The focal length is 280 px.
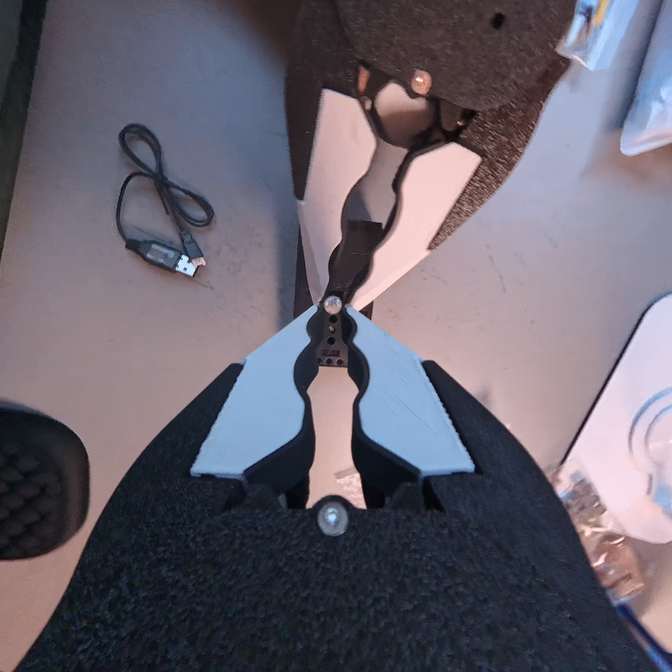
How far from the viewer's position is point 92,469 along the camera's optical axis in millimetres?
236

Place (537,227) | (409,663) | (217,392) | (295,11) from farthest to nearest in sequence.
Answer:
1. (537,227)
2. (295,11)
3. (217,392)
4. (409,663)

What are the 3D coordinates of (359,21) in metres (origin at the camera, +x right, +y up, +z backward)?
(0.007, 0.100, -0.091)

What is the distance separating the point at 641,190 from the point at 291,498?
1.265 ft

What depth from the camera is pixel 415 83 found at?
0.10m

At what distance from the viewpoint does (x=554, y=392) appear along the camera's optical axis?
25.6cm

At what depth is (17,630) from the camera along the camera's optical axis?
10.25 inches

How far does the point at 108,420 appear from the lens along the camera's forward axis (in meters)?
0.23

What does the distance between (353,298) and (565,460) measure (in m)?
0.28

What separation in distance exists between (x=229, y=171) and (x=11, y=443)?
0.25m

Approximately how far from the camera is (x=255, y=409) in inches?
3.07

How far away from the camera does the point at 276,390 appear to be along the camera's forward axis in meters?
0.09

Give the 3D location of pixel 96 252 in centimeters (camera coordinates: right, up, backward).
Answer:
(-17.3, 6.0, -20.5)

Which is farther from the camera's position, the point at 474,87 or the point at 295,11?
the point at 295,11

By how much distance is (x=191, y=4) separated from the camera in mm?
181

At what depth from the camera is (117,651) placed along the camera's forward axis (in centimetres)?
3.8

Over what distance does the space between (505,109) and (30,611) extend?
50.1 centimetres

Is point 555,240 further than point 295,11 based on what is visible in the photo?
Yes

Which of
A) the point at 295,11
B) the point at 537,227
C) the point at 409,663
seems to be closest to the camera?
the point at 409,663

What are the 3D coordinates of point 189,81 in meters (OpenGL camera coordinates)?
(-0.098, 0.169, -0.189)

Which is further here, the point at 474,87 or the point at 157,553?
the point at 474,87

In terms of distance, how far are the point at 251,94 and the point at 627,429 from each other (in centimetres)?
42.0
